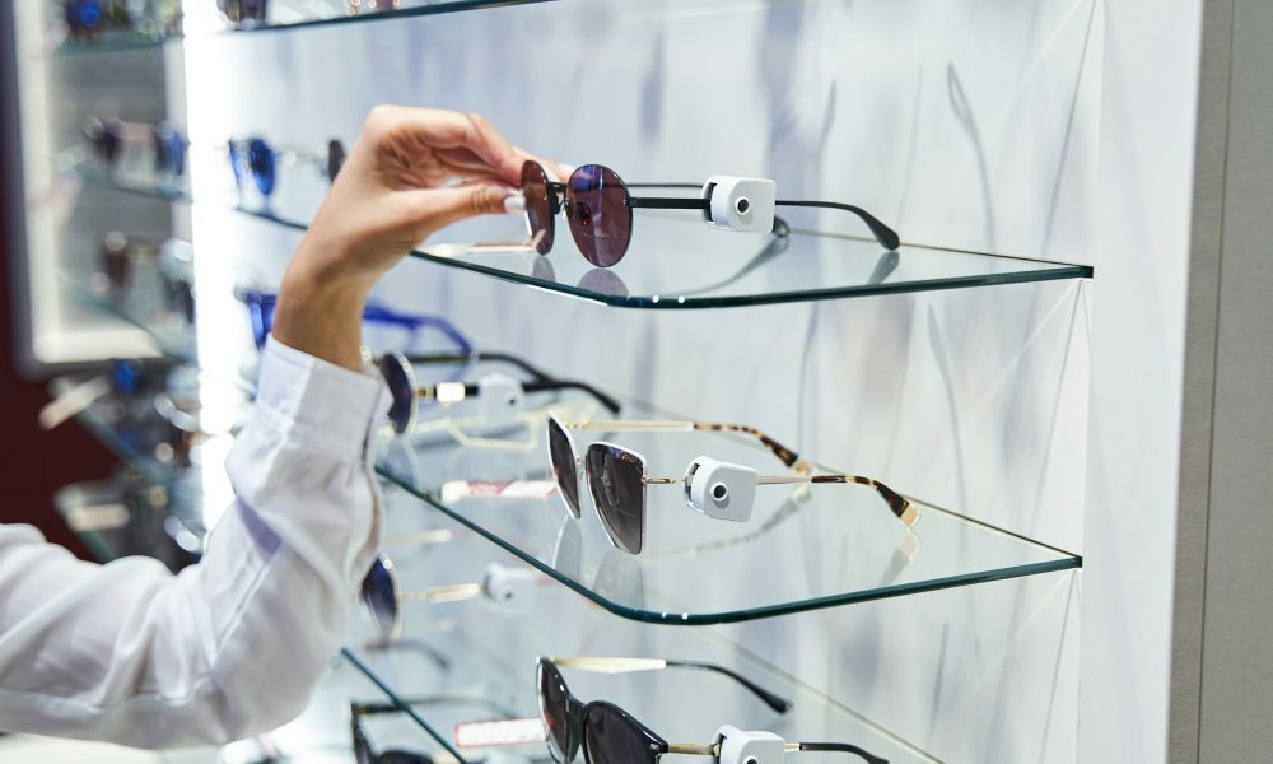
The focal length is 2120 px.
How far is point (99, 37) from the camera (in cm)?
186.2
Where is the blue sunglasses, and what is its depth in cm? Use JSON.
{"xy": [369, 315], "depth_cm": 155.5}
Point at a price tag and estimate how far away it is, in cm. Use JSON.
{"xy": [499, 732], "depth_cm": 128.5}
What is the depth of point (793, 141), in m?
1.143
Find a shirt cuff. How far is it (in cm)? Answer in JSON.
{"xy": [318, 401], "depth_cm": 115.9}
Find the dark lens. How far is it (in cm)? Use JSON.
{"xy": [619, 494], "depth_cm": 102.4}
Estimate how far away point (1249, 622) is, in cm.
98.4
